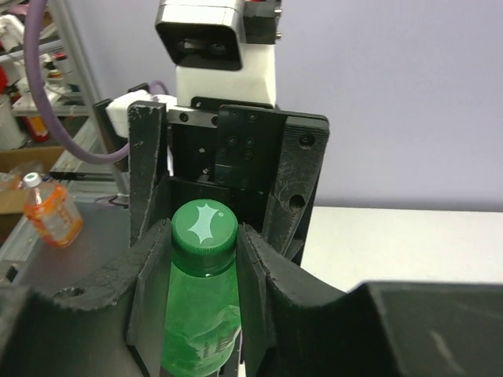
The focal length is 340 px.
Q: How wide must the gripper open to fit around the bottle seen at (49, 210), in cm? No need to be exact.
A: Approx. 10 centimetres
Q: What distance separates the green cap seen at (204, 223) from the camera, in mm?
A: Approx. 145 millimetres
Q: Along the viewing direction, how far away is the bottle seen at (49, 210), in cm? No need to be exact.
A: Approx. 77 centimetres
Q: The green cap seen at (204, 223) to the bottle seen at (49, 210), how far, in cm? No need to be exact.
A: Approx. 72 centimetres
